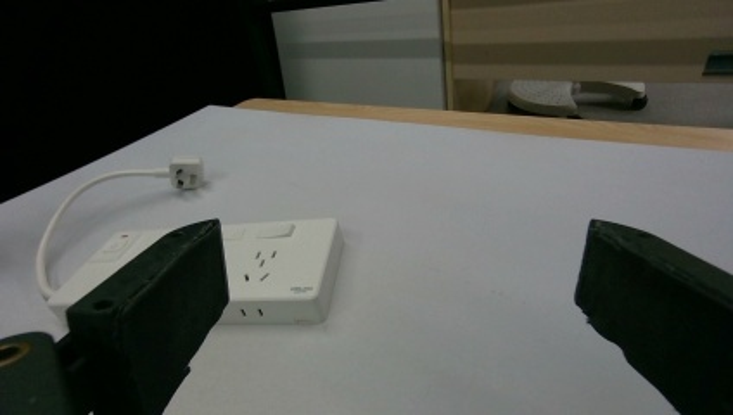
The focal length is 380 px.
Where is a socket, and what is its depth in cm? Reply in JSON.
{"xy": [280, 255], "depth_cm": 27.8}
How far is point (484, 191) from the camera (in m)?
0.342
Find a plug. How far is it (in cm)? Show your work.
Location: (187, 165)
Edge pixels: (186, 156), (186, 189)
Apparent size = 189 - 156 = 33 px
Real size ≈ 3.8 cm
Distance from the camera = focal length × real size / apparent size = 380 × 3.8 / 33 = 43.8 cm
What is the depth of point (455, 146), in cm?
42.1
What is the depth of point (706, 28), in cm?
105.7
